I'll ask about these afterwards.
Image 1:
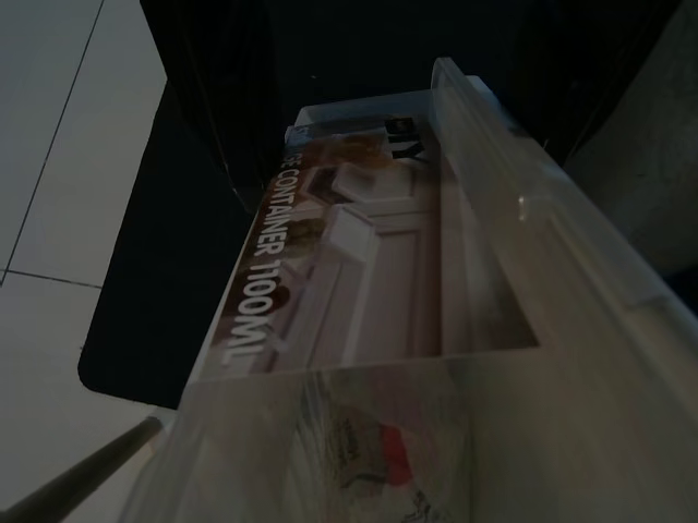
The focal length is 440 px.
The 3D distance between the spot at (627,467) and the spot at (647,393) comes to 1 centimeter.
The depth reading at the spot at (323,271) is 8 centimeters.
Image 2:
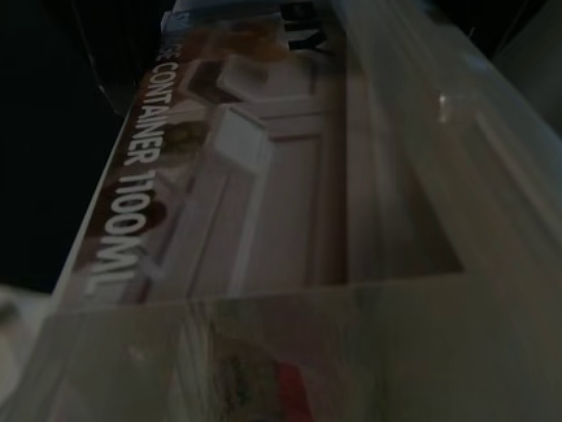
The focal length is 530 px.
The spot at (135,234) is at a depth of 7 centimeters.
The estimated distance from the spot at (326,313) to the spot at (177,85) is 5 centimeters.
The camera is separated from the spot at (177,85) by 9 centimeters.
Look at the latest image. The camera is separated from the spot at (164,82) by 9 centimeters.
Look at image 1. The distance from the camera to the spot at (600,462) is 7 centimeters.
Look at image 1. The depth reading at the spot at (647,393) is 6 centimeters.
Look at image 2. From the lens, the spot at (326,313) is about 7 centimeters away.
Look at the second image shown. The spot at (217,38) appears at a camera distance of 10 centimeters.
